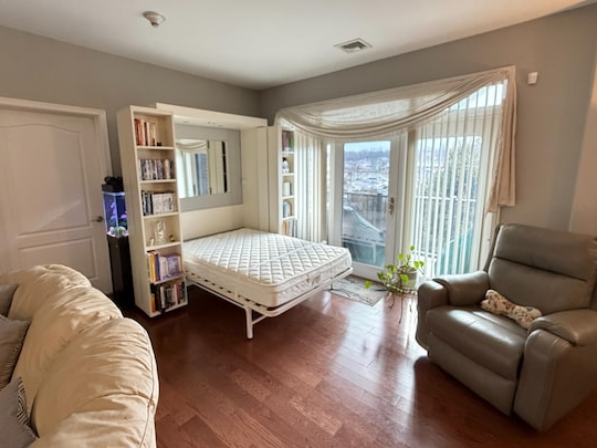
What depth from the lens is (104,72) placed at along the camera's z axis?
8.78 ft

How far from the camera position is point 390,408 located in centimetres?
182

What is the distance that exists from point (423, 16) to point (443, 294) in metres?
2.11

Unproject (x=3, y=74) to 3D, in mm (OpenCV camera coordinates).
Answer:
(-2393, -1214, 2174)

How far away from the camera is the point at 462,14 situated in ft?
7.12

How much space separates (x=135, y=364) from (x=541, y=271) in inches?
99.8

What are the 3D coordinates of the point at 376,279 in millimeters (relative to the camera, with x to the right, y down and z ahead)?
(965, 680, 3647)

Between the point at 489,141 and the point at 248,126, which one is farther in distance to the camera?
the point at 248,126

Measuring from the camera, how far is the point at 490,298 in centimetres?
214

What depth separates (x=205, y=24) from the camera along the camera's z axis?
7.23ft

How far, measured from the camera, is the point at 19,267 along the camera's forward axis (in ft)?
8.32

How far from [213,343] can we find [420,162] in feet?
8.69

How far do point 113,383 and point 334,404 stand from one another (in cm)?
143

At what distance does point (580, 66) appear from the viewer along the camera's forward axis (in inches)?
85.0

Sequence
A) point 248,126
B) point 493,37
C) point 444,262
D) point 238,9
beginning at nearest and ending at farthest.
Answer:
point 238,9
point 493,37
point 444,262
point 248,126

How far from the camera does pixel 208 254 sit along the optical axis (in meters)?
2.88

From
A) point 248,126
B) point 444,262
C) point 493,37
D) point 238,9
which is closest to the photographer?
point 238,9

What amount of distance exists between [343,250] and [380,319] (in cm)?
74

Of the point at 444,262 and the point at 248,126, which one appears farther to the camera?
the point at 248,126

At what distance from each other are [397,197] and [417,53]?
4.81 feet

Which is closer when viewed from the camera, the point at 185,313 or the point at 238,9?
the point at 238,9

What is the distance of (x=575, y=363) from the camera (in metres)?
1.57

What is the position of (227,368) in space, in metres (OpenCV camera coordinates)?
(-0.53, 1.06, 2.14)
